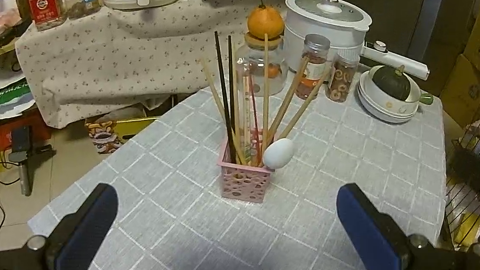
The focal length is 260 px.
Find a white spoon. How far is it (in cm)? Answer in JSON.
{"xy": [279, 154], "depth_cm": 30.1}
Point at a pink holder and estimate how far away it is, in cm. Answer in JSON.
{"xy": [242, 181], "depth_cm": 36.7}
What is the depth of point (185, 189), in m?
0.417
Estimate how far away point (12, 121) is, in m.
0.688
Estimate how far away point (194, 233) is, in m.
0.360
